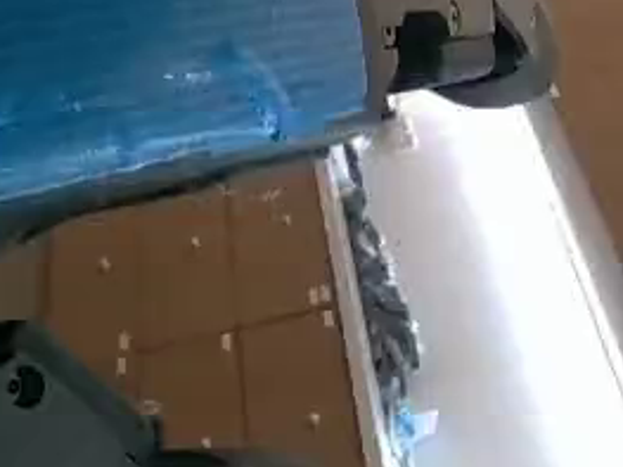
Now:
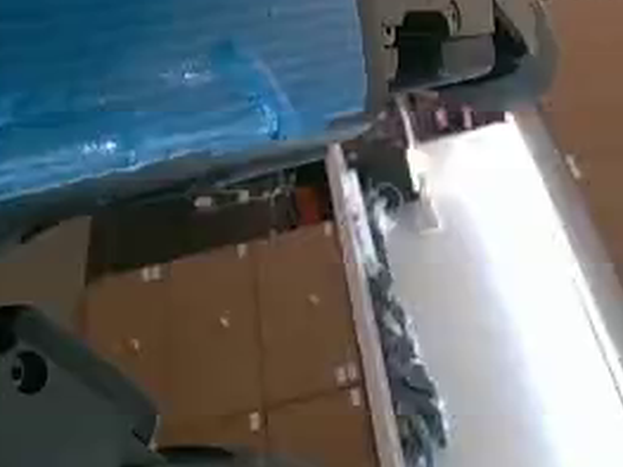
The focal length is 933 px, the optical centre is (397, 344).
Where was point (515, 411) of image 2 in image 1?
[488, 334]
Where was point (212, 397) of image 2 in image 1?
[183, 318]
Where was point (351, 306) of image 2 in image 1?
[324, 225]
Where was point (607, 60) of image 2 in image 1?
out of view
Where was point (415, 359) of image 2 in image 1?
[389, 280]
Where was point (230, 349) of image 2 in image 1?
[202, 270]
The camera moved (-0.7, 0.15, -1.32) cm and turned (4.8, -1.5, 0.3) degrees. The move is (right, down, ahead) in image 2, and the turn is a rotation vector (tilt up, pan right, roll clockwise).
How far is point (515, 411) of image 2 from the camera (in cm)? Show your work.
Match in image 1: (488, 334)
Lens distortion: small
Without the rotation = (488, 334) rotated by (-4.8, 1.5, -0.3) degrees = (513, 412)
Parallax in x = 513 - 515 = -2 px, too small to triangulate
Depth by eye ≈ 246.0 cm
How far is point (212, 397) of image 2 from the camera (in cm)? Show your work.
Match in image 1: (183, 318)
Lens distortion: small
Without the rotation = (183, 318) rotated by (-4.8, 1.5, -0.3) degrees = (208, 397)
Parallax in x = 208 - 212 = -4 px, too small to triangulate
Depth by eye ≈ 241.0 cm
